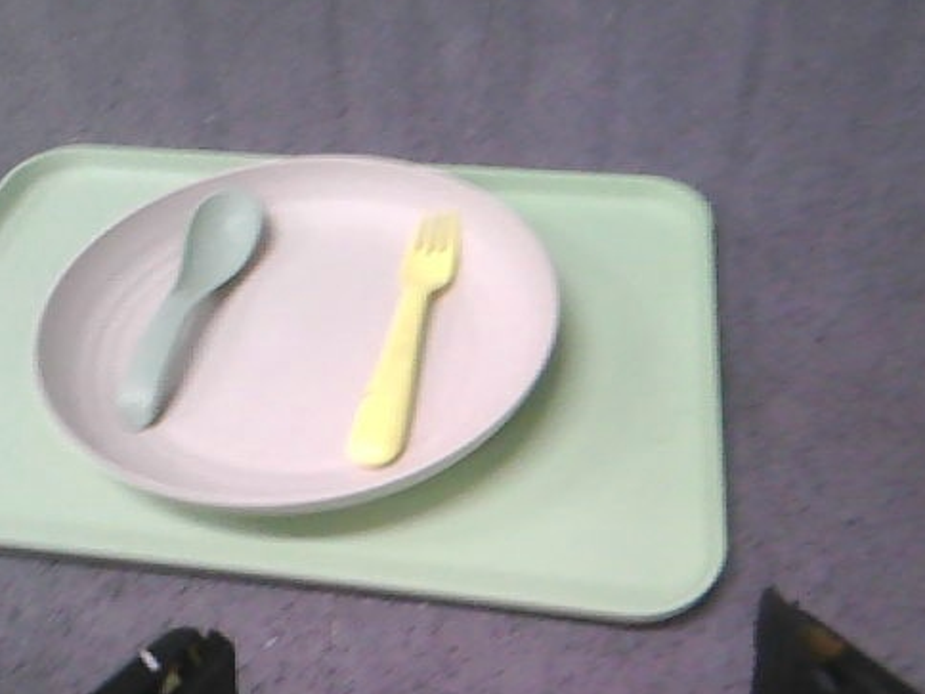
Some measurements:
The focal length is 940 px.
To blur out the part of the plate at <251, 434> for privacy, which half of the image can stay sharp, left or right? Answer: Right
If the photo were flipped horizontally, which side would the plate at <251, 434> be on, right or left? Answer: Right
